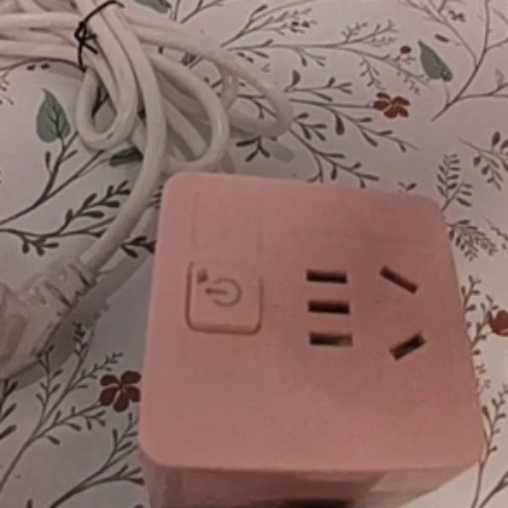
the pink cube socket - width = 5.7 cm
camera depth of the pink cube socket = 9.6 cm
